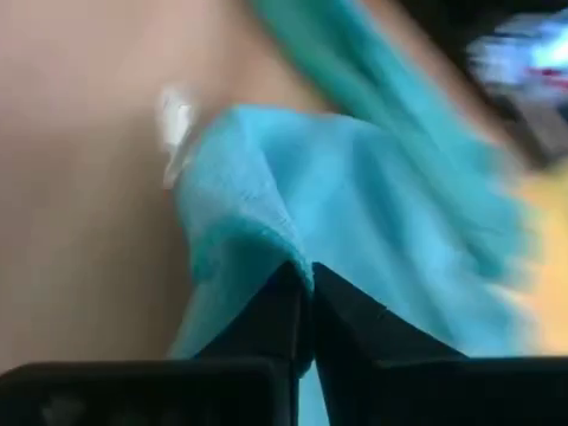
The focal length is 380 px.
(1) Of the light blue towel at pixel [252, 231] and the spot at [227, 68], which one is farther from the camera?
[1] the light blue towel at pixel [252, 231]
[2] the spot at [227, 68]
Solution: 2
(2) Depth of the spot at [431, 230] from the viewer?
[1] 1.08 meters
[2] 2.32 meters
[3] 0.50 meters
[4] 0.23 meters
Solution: 4
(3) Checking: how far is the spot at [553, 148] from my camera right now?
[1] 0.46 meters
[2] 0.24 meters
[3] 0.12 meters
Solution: 1
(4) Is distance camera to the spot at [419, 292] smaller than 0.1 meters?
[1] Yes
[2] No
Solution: 2
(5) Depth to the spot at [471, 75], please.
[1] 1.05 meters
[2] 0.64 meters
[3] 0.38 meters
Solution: 3
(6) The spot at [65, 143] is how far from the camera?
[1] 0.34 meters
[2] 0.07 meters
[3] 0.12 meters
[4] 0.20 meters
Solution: 3
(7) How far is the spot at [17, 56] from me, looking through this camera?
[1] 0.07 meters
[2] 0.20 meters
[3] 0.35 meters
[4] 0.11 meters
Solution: 4
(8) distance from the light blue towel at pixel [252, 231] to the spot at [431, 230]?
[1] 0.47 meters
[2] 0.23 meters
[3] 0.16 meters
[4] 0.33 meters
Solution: 3
